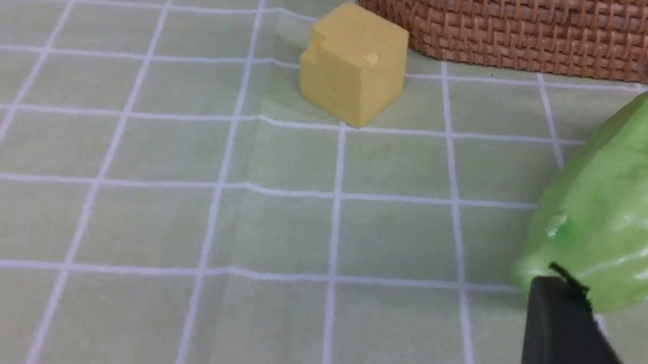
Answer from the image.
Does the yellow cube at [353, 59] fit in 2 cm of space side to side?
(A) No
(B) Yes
A
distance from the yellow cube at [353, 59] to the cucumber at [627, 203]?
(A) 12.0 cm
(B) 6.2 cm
A
